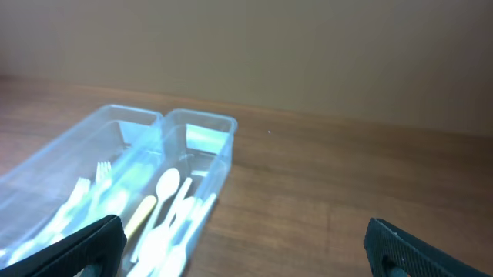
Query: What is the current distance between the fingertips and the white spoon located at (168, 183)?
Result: Approximately 37.7 cm
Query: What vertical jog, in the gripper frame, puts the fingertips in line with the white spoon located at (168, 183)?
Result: 18.8 cm down
